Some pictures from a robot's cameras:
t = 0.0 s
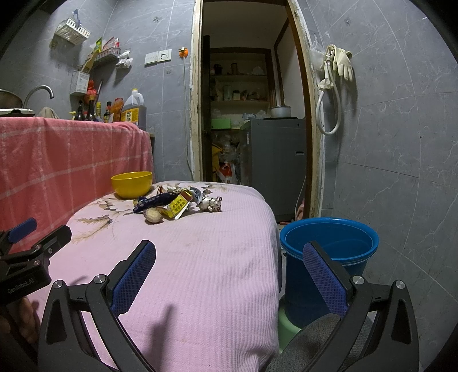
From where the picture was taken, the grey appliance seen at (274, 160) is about 127 cm away.
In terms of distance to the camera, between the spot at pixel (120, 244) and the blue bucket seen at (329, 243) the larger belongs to the blue bucket seen at (329, 243).
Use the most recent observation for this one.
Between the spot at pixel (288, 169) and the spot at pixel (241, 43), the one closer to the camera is the spot at pixel (288, 169).
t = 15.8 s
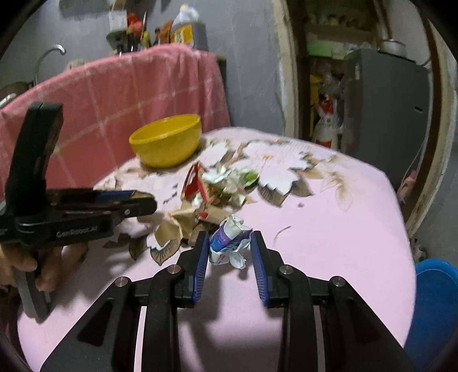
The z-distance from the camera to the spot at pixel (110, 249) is 14 cm.
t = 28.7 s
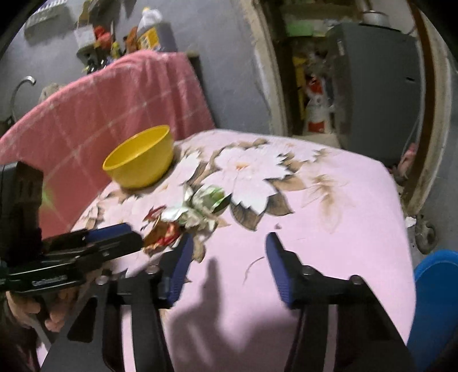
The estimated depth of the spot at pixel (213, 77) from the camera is 53 cm.
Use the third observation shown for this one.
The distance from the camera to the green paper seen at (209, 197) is 17 cm.
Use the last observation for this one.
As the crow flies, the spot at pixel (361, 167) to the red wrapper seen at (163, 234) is 23 cm.
